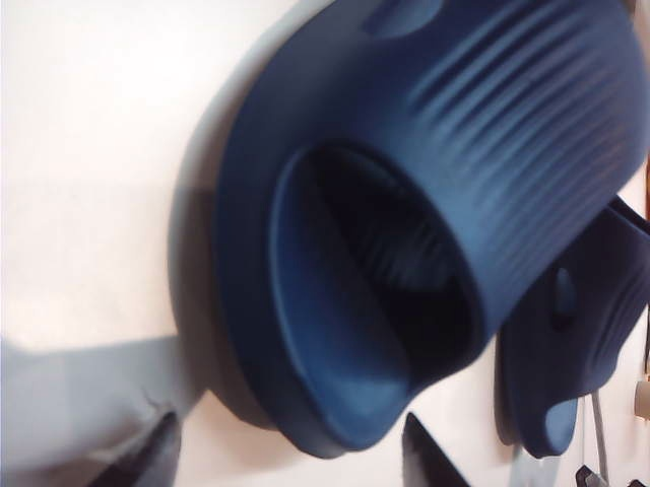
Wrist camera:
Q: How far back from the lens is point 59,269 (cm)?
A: 10.0 cm
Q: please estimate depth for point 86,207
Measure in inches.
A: 4.1 in
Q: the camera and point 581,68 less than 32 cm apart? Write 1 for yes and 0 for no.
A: 1
